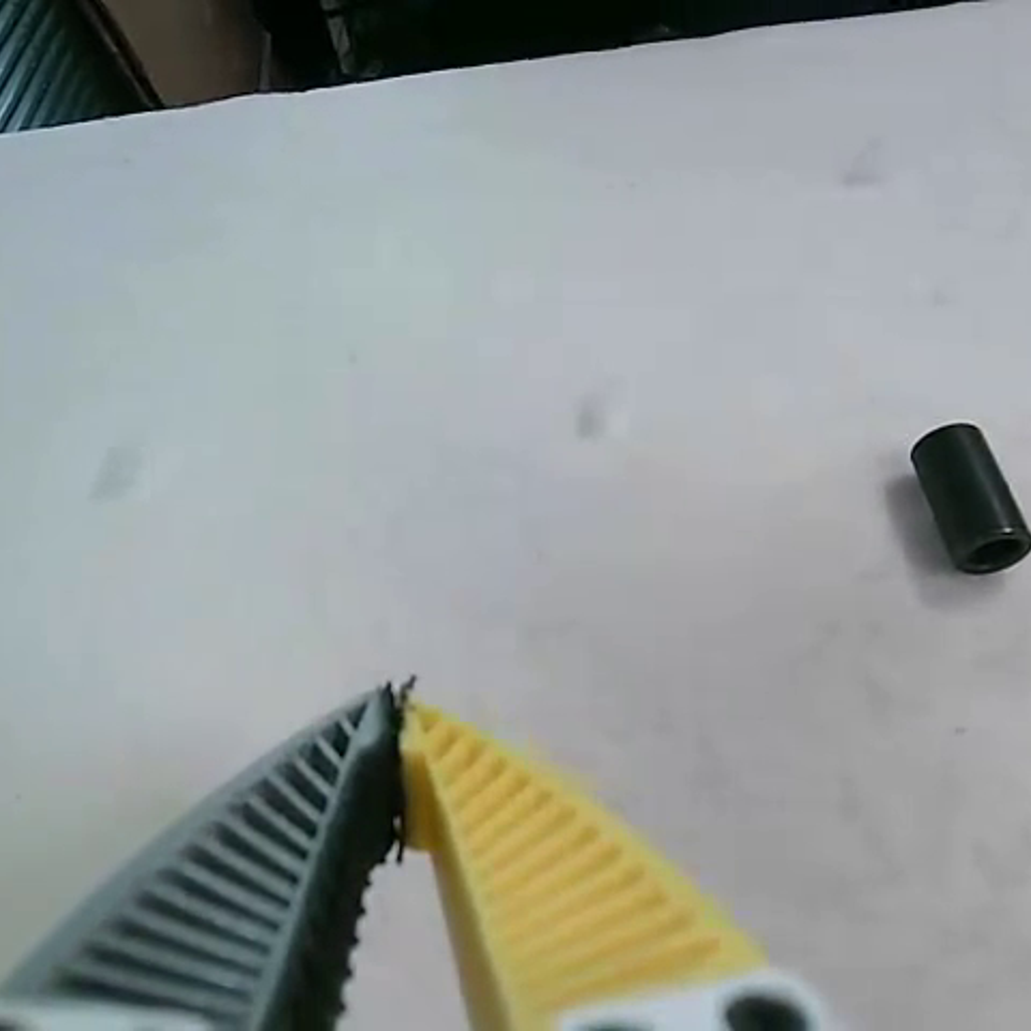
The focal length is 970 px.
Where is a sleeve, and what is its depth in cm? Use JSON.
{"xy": [974, 501], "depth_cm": 23.0}
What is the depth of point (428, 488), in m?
0.276
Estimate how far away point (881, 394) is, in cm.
26.9
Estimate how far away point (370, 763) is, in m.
0.121
